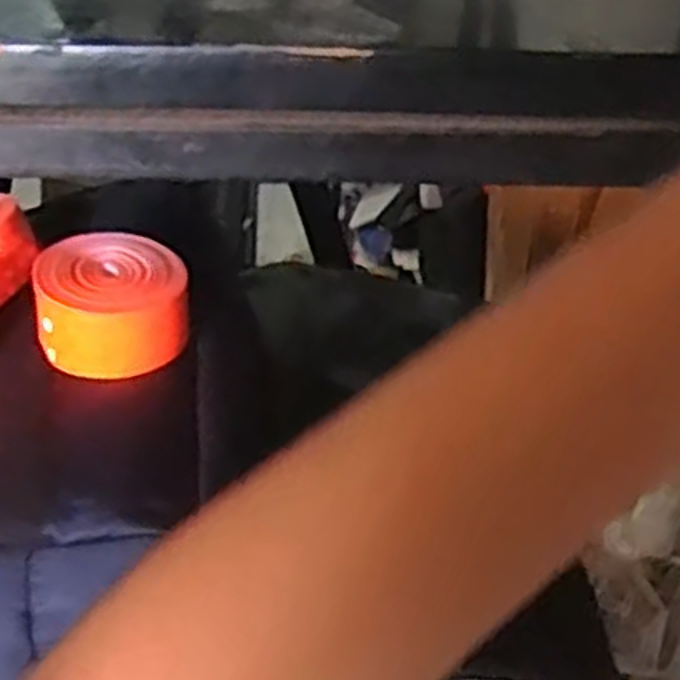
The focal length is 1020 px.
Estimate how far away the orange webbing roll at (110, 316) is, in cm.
36.7
